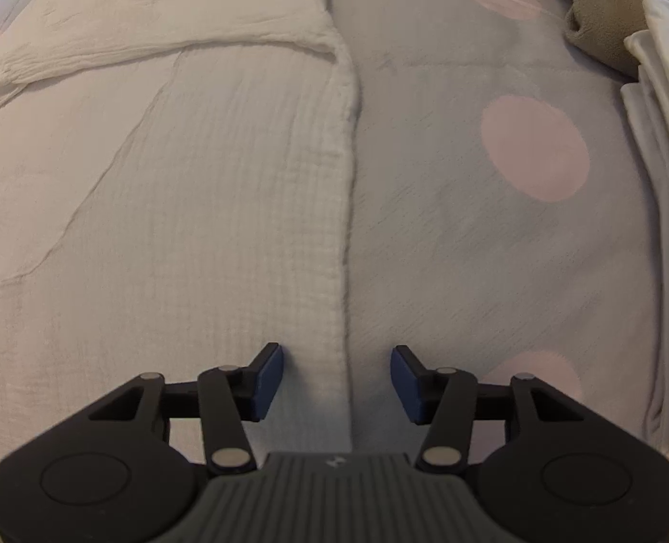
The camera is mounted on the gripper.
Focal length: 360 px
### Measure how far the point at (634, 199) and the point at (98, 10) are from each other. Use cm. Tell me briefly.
46.5 cm

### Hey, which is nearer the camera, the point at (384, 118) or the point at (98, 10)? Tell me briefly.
I'd say the point at (384, 118).

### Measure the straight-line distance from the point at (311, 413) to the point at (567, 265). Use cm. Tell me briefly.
Roughly 15.0 cm.

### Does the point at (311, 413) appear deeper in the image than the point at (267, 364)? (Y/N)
Y

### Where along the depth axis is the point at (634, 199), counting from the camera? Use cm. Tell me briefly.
16.4 cm, roughly.

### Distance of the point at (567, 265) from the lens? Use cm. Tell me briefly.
I'd say 16.2 cm.

